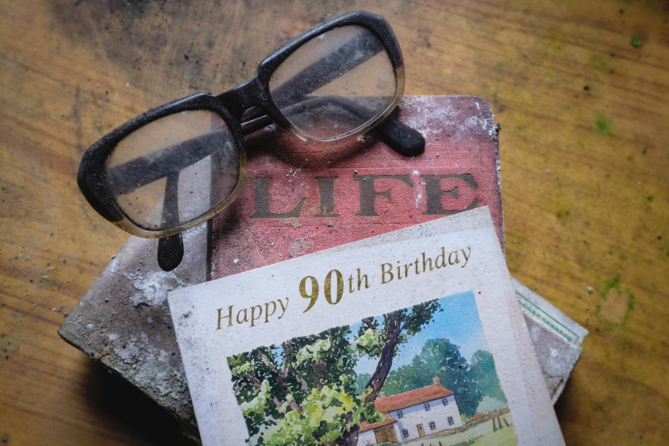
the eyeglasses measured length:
0.140 m
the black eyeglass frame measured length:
0.141 m
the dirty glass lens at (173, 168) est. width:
0.054 m
